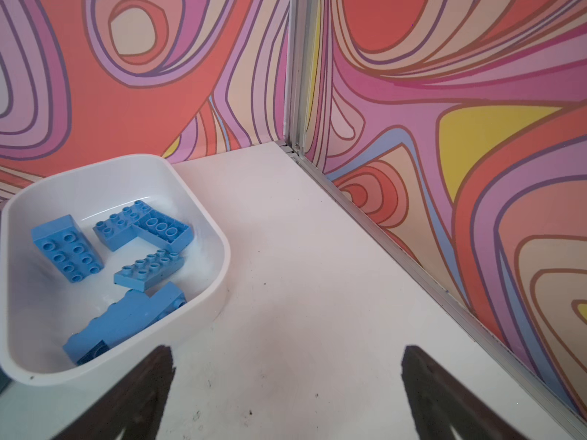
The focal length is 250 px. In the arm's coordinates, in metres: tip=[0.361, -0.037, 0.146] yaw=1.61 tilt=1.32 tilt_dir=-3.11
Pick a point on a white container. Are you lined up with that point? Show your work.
White container: at (46, 307)
Where the gripper would land if lowered vertically: (276, 437)
Offset right in the picture ~ -0.205 m
Offset up in the picture ~ 0.080 m
Picture right, in the arm's axes = (cos(yaw), sin(yaw)) = (cos(1.61), sin(1.61)) = (-0.039, 0.999)
Picture up, in the arm's axes = (-sin(yaw), cos(yaw)) = (-0.999, -0.039)
Move = offset right * picture right + offset up * picture up = -0.205 * (-0.039, 0.999) + 0.080 * (-0.999, -0.039) = (-0.072, -0.208) m
New position = tip + move = (0.361, -0.037) + (-0.072, -0.208) = (0.289, -0.245) m
Length of the move = sqrt((-0.072)**2 + (-0.208)**2) = 0.220 m
Lined up (within 0.02 m)? 0.220 >= 0.02, so no
